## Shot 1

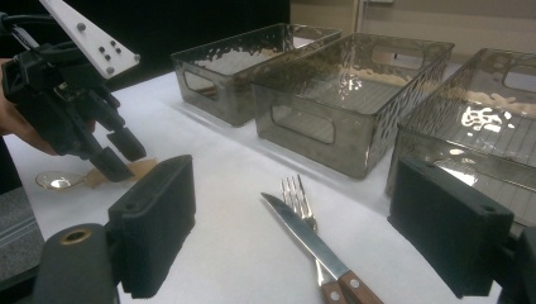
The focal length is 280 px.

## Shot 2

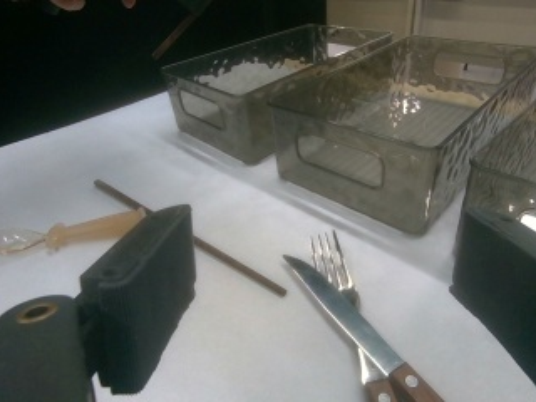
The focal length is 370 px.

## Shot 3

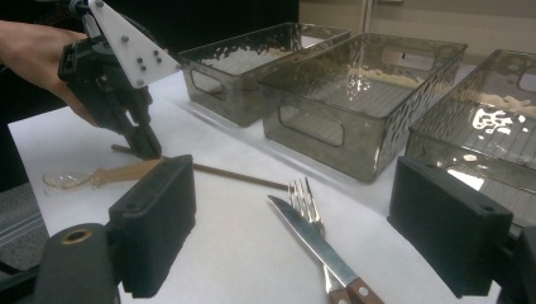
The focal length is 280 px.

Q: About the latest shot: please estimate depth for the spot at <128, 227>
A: 6.2 centimetres
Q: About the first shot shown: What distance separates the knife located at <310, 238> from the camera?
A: 22.1 centimetres
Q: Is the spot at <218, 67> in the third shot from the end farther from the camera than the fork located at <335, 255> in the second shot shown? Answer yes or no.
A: yes
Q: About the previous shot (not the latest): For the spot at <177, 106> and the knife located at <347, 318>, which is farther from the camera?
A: the spot at <177, 106>
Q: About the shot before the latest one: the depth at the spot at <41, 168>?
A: 43.0 centimetres
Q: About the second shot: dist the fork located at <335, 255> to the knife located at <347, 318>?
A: 6.2 centimetres
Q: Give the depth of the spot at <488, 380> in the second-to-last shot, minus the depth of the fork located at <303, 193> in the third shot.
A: -9.5 centimetres
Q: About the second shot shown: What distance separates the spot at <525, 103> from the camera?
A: 36.5 centimetres
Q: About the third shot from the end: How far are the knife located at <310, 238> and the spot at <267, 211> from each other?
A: 5.4 centimetres
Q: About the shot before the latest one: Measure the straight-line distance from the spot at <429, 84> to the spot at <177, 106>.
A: 31.8 centimetres
